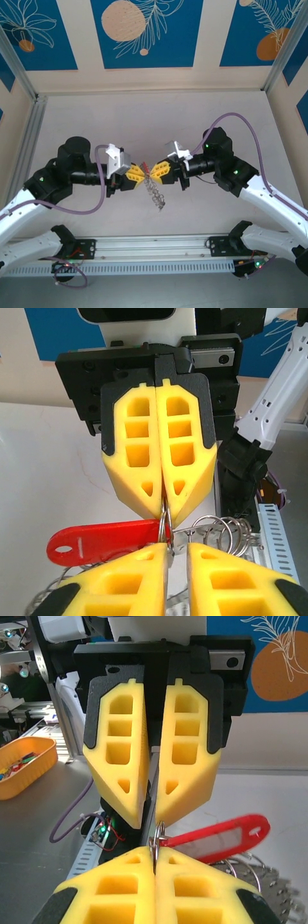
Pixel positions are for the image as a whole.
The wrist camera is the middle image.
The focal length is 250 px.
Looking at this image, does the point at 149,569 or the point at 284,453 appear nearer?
the point at 149,569

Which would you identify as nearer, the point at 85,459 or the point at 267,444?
the point at 267,444

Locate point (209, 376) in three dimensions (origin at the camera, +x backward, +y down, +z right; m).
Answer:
(-0.148, -0.051, 0.033)

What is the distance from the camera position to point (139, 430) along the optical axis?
11.5 centimetres

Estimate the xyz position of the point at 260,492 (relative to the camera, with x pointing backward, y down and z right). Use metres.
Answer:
(-0.531, 0.065, 0.231)

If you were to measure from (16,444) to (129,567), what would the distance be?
67.7 cm

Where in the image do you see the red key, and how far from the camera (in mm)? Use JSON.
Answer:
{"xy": [106, 539], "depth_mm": 108}

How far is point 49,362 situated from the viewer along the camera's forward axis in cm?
73.1

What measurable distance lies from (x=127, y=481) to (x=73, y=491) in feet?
1.536

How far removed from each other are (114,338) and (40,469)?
51.5cm

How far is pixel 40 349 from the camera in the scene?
28.01 inches

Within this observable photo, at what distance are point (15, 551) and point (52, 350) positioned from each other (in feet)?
1.733

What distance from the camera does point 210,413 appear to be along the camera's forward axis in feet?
0.368

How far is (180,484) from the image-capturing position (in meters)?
0.105

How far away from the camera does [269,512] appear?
0.493 m

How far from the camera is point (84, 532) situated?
0.351 ft

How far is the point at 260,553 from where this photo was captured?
429mm
